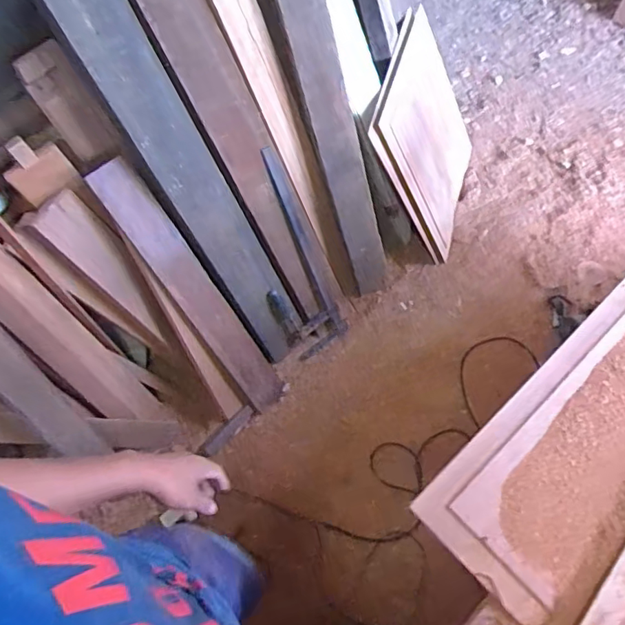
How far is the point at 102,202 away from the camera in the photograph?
4.263 feet

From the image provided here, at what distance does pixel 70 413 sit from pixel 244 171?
0.792m

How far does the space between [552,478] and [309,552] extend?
882 millimetres

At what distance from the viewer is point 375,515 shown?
4.844ft

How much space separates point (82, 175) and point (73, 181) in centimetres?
2.8

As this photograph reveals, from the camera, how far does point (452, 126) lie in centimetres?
201.7

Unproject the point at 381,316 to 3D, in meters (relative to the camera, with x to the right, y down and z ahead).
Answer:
(0.241, 0.016, 1.812)

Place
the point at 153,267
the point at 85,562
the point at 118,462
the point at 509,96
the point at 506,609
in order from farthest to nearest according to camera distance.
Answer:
the point at 509,96, the point at 153,267, the point at 506,609, the point at 118,462, the point at 85,562

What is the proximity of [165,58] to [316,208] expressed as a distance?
650 millimetres

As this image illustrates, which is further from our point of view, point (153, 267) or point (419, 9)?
point (419, 9)

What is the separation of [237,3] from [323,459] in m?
1.244

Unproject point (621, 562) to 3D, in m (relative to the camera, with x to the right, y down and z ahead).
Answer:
(0.429, 0.346, 0.720)

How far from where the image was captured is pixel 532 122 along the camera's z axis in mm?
2240

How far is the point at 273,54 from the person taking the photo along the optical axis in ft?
4.276

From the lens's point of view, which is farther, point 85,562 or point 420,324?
point 420,324

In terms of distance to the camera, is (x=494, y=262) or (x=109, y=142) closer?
(x=109, y=142)

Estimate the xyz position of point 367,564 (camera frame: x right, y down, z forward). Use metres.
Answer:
(0.156, 0.712, 1.466)

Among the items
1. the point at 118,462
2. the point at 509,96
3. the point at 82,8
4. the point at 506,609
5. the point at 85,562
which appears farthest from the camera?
the point at 509,96

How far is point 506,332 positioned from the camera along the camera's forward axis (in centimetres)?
171.3

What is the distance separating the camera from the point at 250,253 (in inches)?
61.02

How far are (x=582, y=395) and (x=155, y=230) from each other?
105.0cm

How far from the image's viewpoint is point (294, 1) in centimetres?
117.2

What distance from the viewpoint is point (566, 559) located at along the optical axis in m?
0.732
